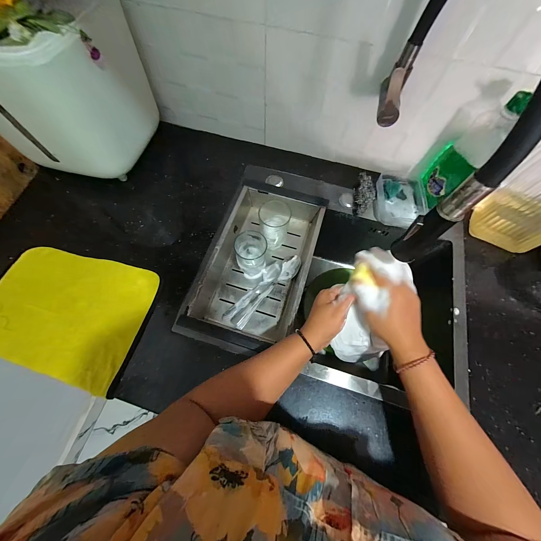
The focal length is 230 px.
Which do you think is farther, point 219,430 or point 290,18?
point 290,18

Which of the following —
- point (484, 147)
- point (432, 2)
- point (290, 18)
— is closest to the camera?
point (432, 2)

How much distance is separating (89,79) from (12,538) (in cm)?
53.5

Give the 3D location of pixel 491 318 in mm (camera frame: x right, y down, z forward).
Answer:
(421, 91, 440)

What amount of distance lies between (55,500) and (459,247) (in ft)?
2.200

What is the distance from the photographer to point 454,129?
45.1 centimetres

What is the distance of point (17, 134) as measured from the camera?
401mm

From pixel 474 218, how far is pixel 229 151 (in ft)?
1.961

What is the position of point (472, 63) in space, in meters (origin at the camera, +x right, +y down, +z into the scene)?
(0.322, -0.329, 0.368)

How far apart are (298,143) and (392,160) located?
225 mm

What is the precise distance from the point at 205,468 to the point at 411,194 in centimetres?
62.0

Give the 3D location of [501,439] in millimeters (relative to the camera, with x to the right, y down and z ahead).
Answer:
(361, 265, 362)

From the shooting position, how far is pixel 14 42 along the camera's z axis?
31.0 centimetres

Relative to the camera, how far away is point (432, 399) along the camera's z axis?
0.973 feet

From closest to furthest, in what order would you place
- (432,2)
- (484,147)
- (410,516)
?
1. (410,516)
2. (432,2)
3. (484,147)

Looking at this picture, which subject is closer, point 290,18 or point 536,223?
point 290,18

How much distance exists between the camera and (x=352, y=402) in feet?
1.253

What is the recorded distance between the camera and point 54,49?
1.055ft

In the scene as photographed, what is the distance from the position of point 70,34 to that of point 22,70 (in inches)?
3.45

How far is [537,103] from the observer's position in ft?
0.539

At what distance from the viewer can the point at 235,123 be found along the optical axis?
571mm

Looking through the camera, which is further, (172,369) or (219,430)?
(172,369)

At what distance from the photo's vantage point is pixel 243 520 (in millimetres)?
164
